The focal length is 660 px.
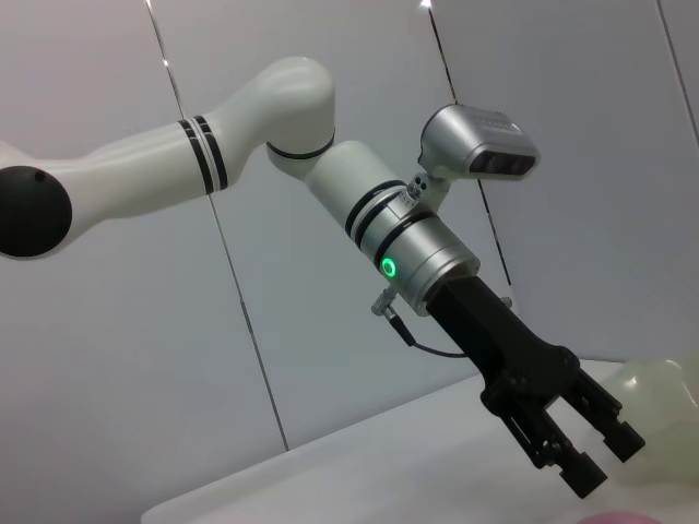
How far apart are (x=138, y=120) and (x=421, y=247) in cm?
54.8

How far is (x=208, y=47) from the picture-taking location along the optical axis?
36.11 inches

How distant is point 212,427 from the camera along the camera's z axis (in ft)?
2.97

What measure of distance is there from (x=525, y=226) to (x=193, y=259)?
468 mm

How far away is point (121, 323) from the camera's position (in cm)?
87.6

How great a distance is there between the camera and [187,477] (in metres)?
0.89

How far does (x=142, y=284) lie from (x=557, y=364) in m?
0.60

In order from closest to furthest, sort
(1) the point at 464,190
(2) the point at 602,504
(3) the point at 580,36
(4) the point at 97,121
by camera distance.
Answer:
1. (2) the point at 602,504
2. (3) the point at 580,36
3. (4) the point at 97,121
4. (1) the point at 464,190

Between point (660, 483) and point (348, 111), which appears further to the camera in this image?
point (348, 111)

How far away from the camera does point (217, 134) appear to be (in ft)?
1.66

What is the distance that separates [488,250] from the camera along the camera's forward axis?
3.348 ft

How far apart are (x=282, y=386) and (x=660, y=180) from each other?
1.799ft

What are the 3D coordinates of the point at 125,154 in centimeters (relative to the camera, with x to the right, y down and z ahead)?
(-16.6, -7.8, 47.7)

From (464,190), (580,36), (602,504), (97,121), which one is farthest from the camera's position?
(464,190)

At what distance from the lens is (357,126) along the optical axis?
971mm

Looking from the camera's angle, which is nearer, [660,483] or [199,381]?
[660,483]

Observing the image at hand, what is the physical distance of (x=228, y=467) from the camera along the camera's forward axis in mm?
908

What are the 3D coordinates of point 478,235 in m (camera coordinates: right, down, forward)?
(0.188, -0.044, 1.017)

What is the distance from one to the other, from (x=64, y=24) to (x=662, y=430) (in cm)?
83.5

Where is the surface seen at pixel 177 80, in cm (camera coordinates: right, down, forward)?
(-24.4, -24.9, 90.5)

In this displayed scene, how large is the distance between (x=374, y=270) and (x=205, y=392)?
0.29 m

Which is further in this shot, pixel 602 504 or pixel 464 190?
pixel 464 190

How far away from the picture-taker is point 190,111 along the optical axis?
0.91 meters
